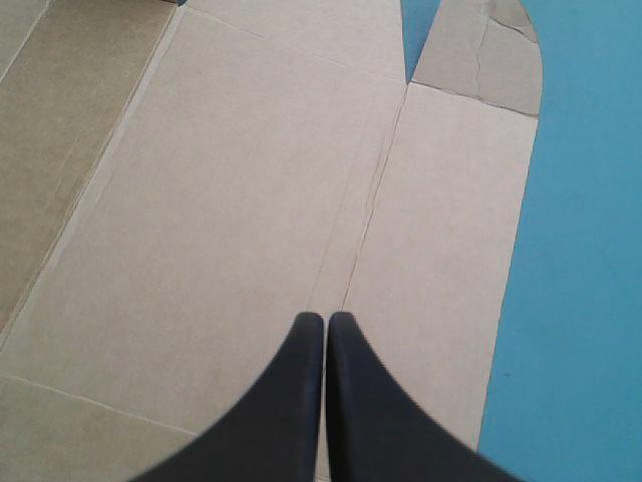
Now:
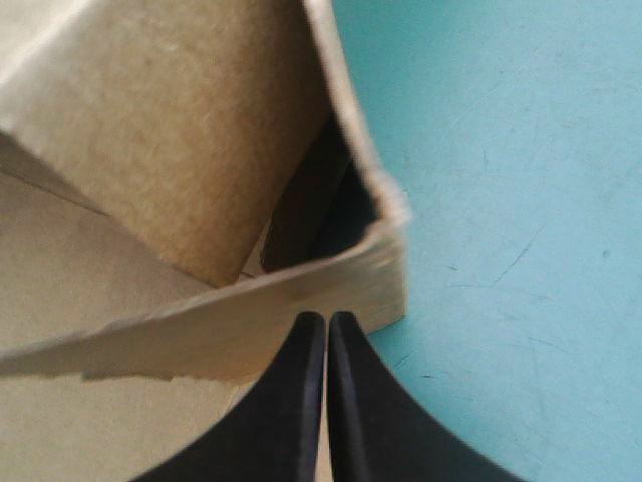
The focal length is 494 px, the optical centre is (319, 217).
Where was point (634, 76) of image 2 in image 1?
out of view
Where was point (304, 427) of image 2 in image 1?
on the gripper
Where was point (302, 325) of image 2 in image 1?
on the gripper
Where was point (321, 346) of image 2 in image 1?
on the gripper
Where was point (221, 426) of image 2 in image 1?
on the gripper
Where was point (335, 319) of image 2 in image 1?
on the gripper
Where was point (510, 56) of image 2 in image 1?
out of view
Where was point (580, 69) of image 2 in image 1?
out of view
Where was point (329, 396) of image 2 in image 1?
on the gripper
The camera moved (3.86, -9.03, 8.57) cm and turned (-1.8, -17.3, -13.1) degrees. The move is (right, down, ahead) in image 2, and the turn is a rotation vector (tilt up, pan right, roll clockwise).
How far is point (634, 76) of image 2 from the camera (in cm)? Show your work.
Match in image 1: out of view, so can't triangulate
Estimated depth ≈ 26.6 cm
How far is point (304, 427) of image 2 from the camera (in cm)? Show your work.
Match in image 1: it moves with the camera, so can't triangulate
Estimated depth ≈ 7.2 cm
